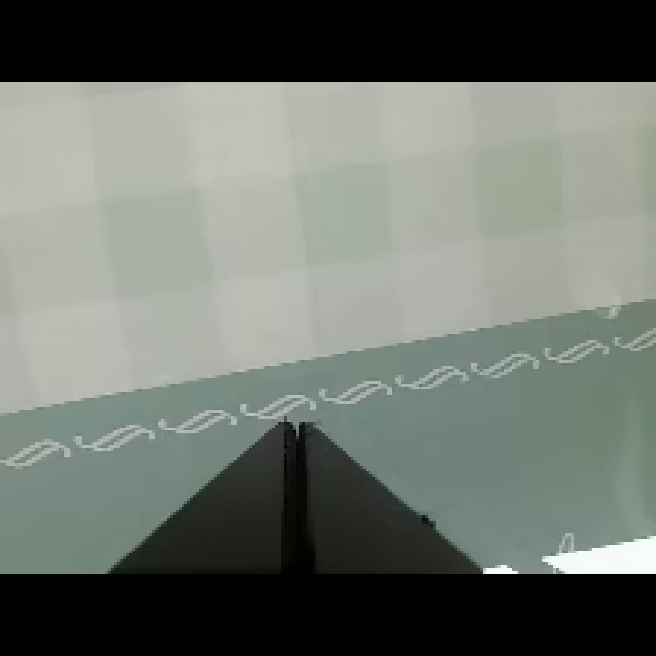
[INFO] range to the spot at <578, 361>: 322 mm
[INFO] deeper of the spot at <467, 481> and the spot at <209, 112>: The spot at <467, 481>
[INFO] depth to the spot at <431, 487>: 321 mm
[INFO] the spot at <200, 475> z-depth: 302 mm
[INFO] the spot at <572, 215> camera range: 309 mm
[INFO] lens-to-spot at <238, 262> distance: 289 mm
